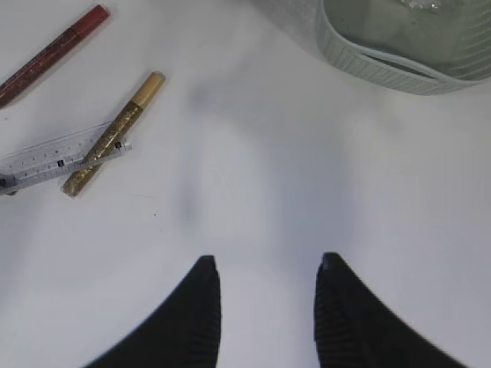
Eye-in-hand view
**my fingertips and the basket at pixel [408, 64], less than 10 cm apart?**
Nope.

**In this wrist-cam shot, is the gold pen at pixel [114, 131] on the left or the right side of the fingers?**
Left.

**How far are the tips of the gripper jaws from the red pen at pixel [49, 57]?**
34.9 cm.

**How far is it, along the gripper's heading, from the fingertips to the gold pen at pixel [114, 131]?**
26.3 cm.

